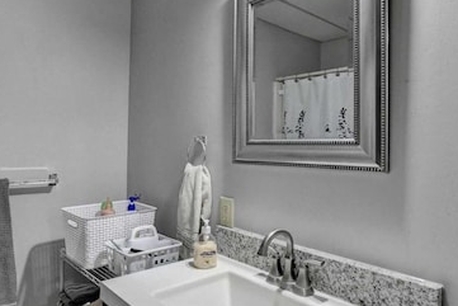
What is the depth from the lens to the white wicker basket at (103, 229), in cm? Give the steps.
Edges: (62, 217), (155, 217)
True span across the view: about 37.7 cm
Span in pixels = 155 - 62 = 93 px
Focal length: about 350 px
Depth = focal length * true span / span in pixels = 350 * 37.7 / 93 = 141.9 cm
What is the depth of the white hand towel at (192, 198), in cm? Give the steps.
Edges: (198, 164), (191, 245)
True span across the view: about 30.6 cm
Span in pixels = sqrt((198 - 191)^2 + (245 - 164)^2) = 81 px
Depth = focal length * true span / span in pixels = 350 * 30.6 / 81 = 132.2 cm
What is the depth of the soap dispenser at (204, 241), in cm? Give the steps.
Edges: (206, 219), (204, 269)
True span across the view: about 16.2 cm
Span in pixels = sqrt((206 - 204)^2 + (269 - 219)^2) = 50 px
Depth = focal length * true span / span in pixels = 350 * 16.2 / 50 = 113.4 cm
